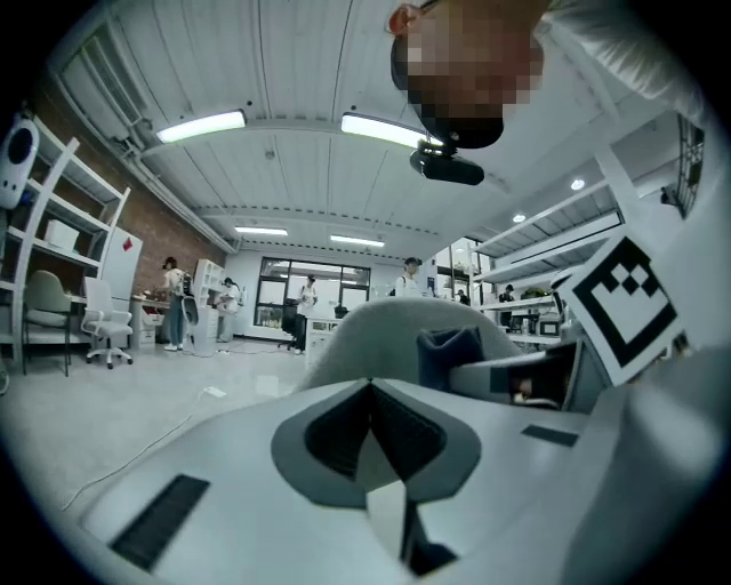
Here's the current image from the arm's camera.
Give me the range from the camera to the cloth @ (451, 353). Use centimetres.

16.1 centimetres or so.

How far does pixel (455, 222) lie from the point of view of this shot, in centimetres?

It's roughly 333.7 centimetres from the lens.

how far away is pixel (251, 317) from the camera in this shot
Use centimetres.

Close to 446.8 centimetres.

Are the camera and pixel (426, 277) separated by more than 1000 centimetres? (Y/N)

N.

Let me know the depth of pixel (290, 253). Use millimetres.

Pixel (290, 253) sits about 4886 millimetres away.

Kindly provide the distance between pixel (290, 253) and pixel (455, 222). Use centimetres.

~449.0 centimetres

